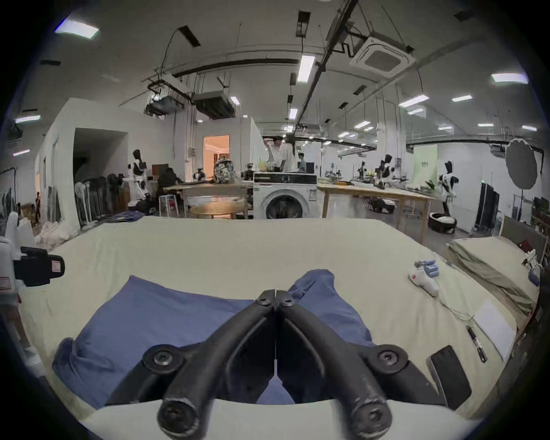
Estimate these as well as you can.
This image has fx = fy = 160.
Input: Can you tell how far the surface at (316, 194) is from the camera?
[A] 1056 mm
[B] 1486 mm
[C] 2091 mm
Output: B
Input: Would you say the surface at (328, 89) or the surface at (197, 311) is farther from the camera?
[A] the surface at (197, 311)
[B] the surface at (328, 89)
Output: B
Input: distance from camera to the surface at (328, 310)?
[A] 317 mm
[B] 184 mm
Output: A
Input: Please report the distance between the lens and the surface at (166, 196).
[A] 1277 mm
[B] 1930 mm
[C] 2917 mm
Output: C
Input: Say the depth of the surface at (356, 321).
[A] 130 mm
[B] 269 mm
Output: B
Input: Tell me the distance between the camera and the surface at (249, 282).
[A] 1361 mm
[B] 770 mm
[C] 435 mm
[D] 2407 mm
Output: C
